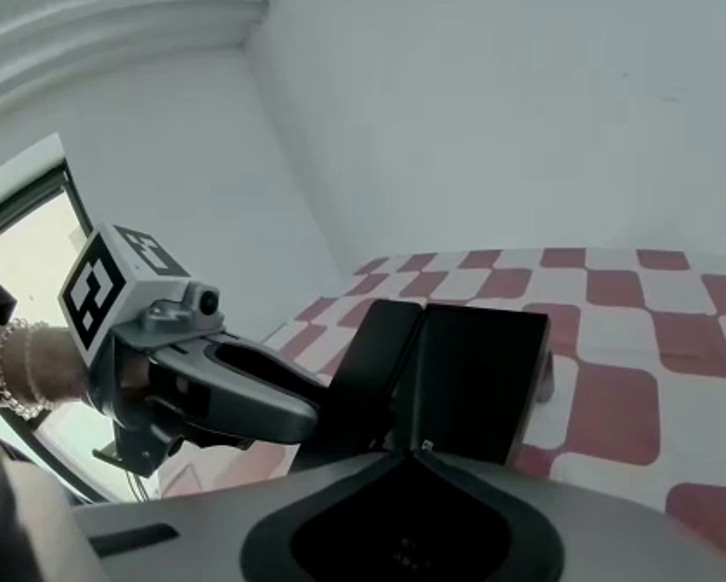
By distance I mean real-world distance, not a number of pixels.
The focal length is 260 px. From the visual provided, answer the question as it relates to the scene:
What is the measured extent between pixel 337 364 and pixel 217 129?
1.458 m

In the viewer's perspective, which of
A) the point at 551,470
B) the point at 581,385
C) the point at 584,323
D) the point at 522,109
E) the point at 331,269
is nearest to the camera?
the point at 551,470

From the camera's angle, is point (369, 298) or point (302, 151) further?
point (302, 151)

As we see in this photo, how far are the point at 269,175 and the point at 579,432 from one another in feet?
5.323

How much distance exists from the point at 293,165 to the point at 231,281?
2.439 feet

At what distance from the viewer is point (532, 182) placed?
75.0cm

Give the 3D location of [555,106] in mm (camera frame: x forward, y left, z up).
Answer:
(585, -550, 585)

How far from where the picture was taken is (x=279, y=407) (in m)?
0.133

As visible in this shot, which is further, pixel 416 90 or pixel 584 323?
pixel 416 90

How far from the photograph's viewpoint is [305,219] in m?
1.573

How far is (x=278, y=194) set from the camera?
1452 mm

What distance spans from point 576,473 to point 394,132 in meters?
1.164

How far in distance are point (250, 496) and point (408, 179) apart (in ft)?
3.806

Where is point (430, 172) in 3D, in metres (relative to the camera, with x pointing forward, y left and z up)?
(0.984, -0.256, 0.479)

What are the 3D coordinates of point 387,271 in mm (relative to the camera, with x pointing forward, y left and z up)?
(551, -50, 42)

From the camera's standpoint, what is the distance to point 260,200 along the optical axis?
1.384 meters

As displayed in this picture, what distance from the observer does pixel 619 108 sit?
458 millimetres

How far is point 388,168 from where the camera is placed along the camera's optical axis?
3.599 feet

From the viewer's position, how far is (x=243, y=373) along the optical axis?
0.147 meters

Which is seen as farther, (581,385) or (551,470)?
(581,385)

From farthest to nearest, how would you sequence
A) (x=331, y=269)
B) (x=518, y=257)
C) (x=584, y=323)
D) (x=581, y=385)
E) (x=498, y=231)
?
(x=331, y=269) → (x=498, y=231) → (x=518, y=257) → (x=584, y=323) → (x=581, y=385)

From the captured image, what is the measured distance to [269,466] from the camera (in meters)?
0.217

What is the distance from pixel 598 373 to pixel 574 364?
0.86 inches
